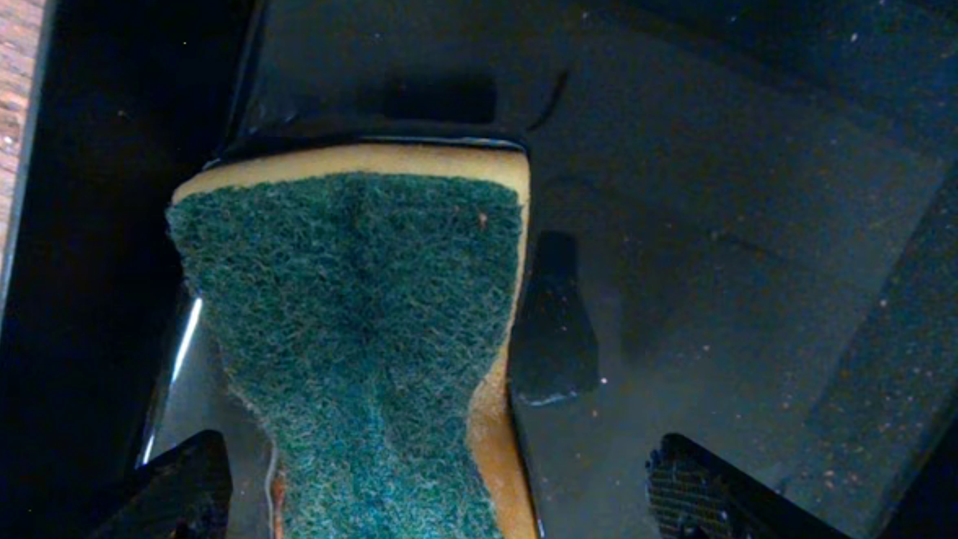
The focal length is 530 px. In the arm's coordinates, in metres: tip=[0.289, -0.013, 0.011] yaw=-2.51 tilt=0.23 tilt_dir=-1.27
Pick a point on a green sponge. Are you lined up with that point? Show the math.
Green sponge: pixel (355, 355)
Where the gripper would land: (435, 461)
Error right in the picture: about -0.013 m
Error up in the picture: about 0.022 m
Picture right, in the arm's axes = (cos(yaw), sin(yaw)) = (cos(-2.51), sin(-2.51)) = (-0.807, -0.590)
Picture up, in the arm's axes = (-sin(yaw), cos(yaw)) = (0.590, -0.807)
Move = error right * picture right + error up * picture up = -0.013 * (-0.807, -0.590) + 0.022 * (0.590, -0.807) = (0.023, -0.010) m
New position = tip + move = (0.289, -0.013) + (0.023, -0.010) = (0.312, -0.023) m
Length of the move = sqrt(0.023^2 + (-0.010)^2) = 0.025 m
Lined up (within 0.02 m)? 0.025 >= 0.02, so no
